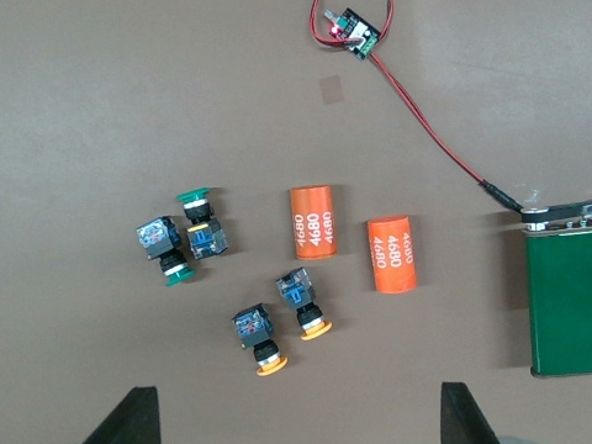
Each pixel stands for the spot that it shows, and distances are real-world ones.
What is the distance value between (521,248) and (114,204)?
19.17 inches

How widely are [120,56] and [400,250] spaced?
1.284 ft

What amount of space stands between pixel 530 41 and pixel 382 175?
218mm

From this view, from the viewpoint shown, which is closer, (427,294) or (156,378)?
(427,294)

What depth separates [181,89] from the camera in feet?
1.847

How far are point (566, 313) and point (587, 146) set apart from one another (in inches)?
7.44

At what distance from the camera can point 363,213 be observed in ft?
1.827

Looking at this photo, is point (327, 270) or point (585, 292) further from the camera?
point (327, 270)

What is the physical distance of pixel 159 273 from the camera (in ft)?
1.976

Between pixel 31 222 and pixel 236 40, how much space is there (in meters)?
0.338

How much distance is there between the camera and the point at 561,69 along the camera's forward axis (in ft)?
1.636

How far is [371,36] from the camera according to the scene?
1.689ft

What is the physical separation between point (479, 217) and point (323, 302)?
0.209m

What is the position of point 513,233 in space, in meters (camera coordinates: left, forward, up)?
(-0.251, 0.533, -0.014)

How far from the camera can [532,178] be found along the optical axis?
521mm

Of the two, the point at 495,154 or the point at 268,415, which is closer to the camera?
the point at 495,154

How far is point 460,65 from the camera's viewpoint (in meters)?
0.514

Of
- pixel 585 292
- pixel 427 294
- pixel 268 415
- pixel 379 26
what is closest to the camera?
pixel 585 292

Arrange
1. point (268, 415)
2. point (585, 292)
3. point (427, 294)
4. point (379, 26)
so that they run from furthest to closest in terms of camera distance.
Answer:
point (268, 415), point (427, 294), point (379, 26), point (585, 292)

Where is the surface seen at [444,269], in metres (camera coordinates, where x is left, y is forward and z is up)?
(-0.175, 0.551, -0.056)

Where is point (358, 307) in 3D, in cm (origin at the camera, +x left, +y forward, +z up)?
(-7.6, 57.4, -10.3)

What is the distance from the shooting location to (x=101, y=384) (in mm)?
633

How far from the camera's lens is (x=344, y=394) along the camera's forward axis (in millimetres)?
590
